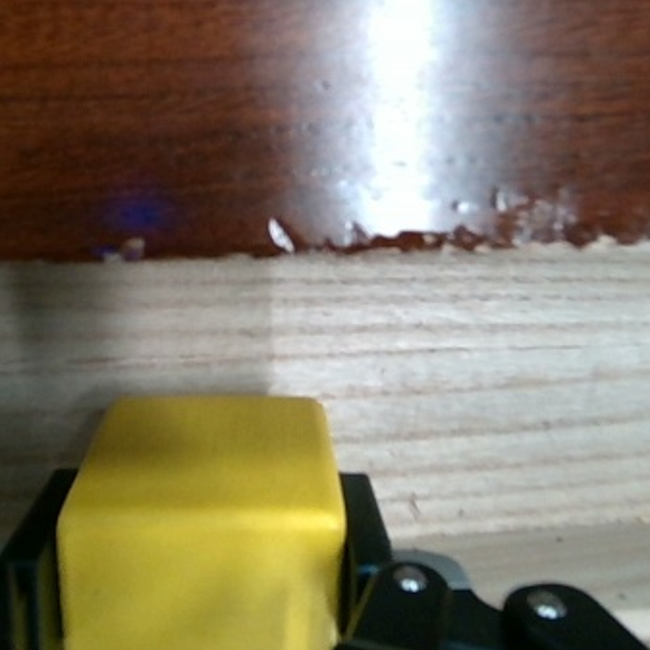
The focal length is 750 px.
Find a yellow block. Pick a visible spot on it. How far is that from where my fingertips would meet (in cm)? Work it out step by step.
Where the fingertips would meet: pixel (216, 514), depth ≈ 16.4 cm
Yellow block: pixel (203, 519), depth ≈ 12.8 cm
Ahead = object depth - fingertip depth = 12.8 - 16.4 = -3.6 cm
Right of the fingertips ≈ 0.0 cm
Down from the fingertips ≈ -1.2 cm
Distance = √(ahead² + right² + down²) = √((-3.6)² + 0.0² + (-1.2)²) = 3.8 cm
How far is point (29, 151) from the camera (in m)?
0.10
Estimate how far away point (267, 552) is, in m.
0.13
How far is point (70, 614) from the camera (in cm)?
12.9
